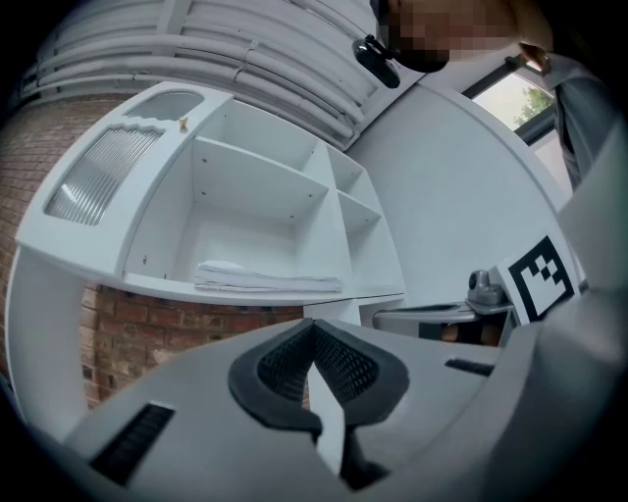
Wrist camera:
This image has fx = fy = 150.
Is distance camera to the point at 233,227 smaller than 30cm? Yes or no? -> No.
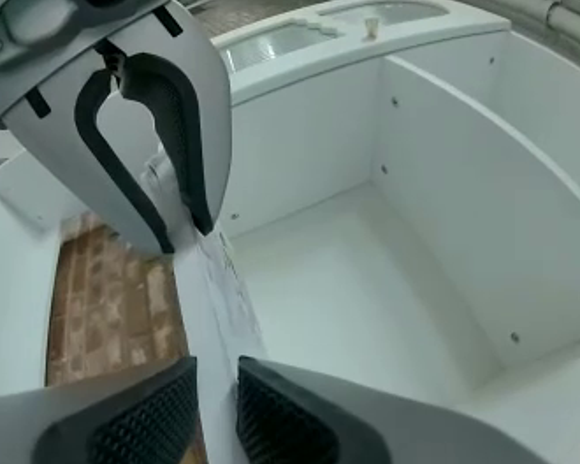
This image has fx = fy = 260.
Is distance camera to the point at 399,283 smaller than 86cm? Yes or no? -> Yes.
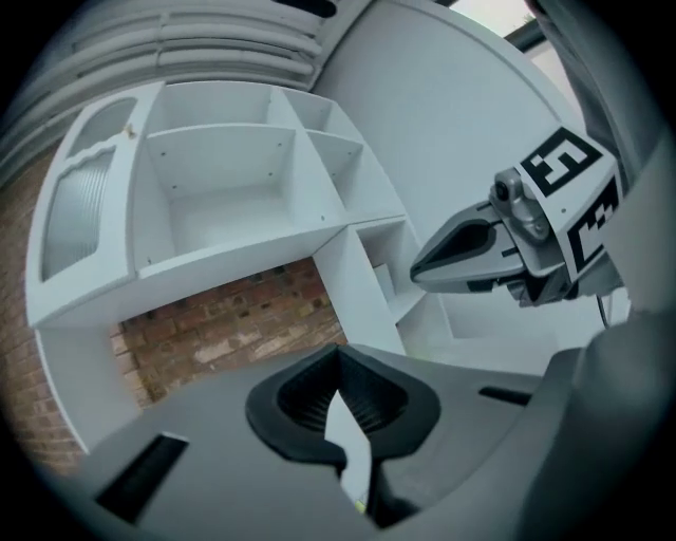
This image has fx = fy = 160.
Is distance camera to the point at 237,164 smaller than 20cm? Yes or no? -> No.
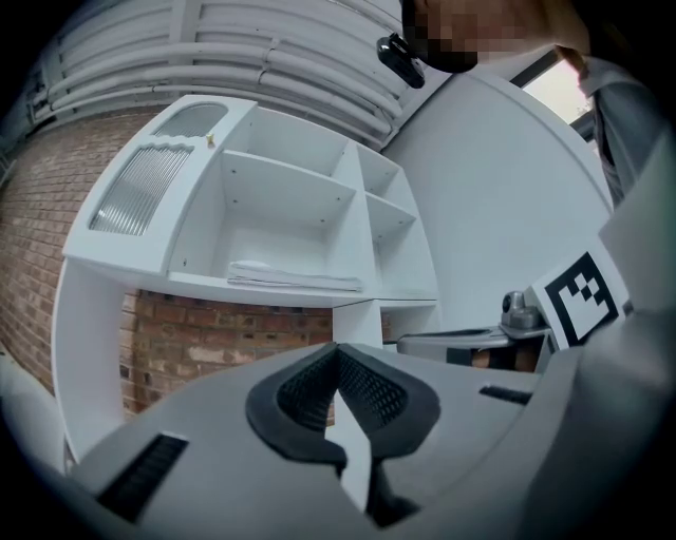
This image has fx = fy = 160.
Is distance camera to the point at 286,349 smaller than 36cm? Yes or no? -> No.
